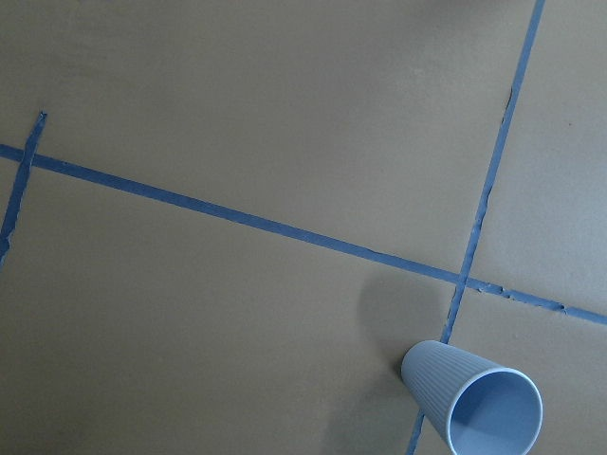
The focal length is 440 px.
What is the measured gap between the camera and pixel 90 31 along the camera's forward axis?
1.135 feet

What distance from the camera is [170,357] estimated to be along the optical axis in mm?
379

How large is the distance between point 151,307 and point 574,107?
0.458 m

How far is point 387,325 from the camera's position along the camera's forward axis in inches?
16.68

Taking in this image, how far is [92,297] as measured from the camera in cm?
36.1

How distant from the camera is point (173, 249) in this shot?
1.223 feet

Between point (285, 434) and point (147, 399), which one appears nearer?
point (147, 399)

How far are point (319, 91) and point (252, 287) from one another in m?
0.184

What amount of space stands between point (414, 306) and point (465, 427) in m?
0.112

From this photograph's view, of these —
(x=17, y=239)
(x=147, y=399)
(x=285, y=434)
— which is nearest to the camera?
(x=17, y=239)

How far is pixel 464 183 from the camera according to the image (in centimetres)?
43.1

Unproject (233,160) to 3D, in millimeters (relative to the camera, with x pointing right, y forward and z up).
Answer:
(-60, 379, 60)

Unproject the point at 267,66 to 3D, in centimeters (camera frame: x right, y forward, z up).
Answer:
(-3.1, 37.9, 14.0)

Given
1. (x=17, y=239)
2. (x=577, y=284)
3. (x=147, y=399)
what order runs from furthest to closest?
(x=577, y=284) → (x=147, y=399) → (x=17, y=239)

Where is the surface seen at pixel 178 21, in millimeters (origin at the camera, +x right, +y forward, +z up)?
(-102, 360, 171)

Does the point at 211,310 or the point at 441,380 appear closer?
the point at 441,380

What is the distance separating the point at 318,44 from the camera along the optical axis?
388mm

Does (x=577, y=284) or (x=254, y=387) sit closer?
(x=254, y=387)

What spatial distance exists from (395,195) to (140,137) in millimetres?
231

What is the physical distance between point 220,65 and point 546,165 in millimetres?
337

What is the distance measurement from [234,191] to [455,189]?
0.213 metres

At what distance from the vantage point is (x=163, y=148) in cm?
36.5

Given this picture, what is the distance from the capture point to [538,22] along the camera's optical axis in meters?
0.436
